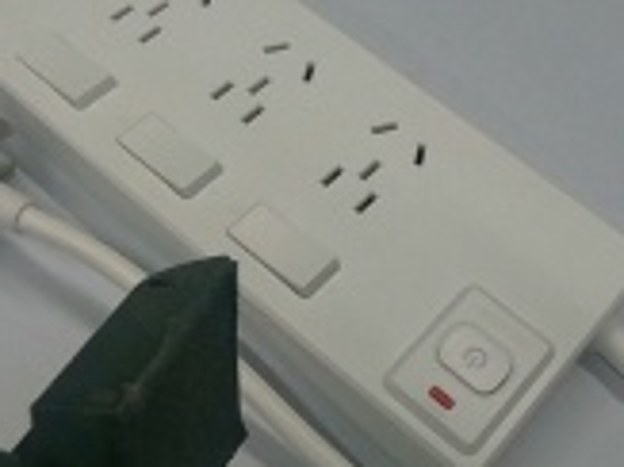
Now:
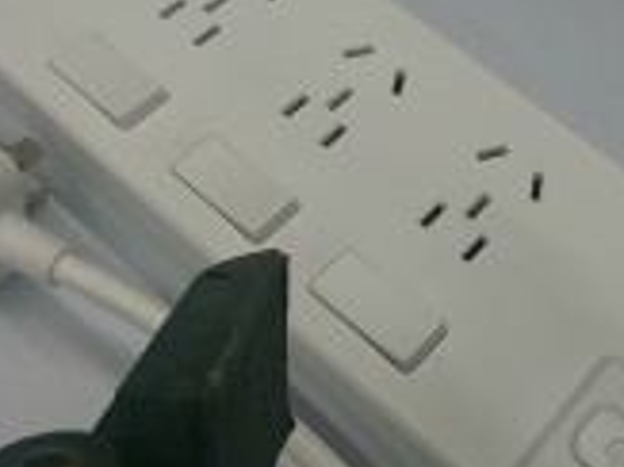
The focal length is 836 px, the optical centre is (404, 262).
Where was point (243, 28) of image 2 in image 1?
[180, 29]
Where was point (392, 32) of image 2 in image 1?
[305, 32]
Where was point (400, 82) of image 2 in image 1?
[310, 72]
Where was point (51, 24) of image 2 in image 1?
[19, 25]
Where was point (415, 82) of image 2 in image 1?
[322, 72]
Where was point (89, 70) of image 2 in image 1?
[51, 62]
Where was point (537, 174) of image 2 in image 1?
[421, 144]
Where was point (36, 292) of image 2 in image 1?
[4, 241]
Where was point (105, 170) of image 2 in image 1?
[62, 141]
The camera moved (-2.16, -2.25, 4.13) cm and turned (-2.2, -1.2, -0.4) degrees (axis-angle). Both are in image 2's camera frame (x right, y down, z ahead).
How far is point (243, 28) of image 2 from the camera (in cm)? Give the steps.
Match in image 1: (180, 29)
Lens distortion: small
Without the rotation = (180, 29) rotated by (2.2, 1.2, 0.4) degrees = (198, -6)
Parallax in x = 198 - 243 = -45 px
Pixels from centre = 198 - 404 = -206 px
Depth = (focal length × move right - pixels from centre × move ahead) / parallax = (836 × (-2.16) - (-206) × 4.13) / (-45) = (-1805.76 - (-850.78)) / (-45) = -954.98 / (-45) = 21.2 cm
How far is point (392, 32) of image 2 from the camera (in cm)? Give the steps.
Match in image 1: (305, 32)
Lens distortion: small
Without the rotation = (305, 32) rotated by (2.2, 1.2, 0.4) degrees = (323, -3)
Parallax in x = 323 - 392 = -69 px
Pixels from centre = 323 - 404 = -81 px
Depth = (focal length × move right - pixels from centre × move ahead) / parallax = (836 × (-2.16) - (-81) × 4.13) / (-69) = (-1805.76 - (-334.53)) / (-69) = -1471.23 / (-69) = 21.3 cm
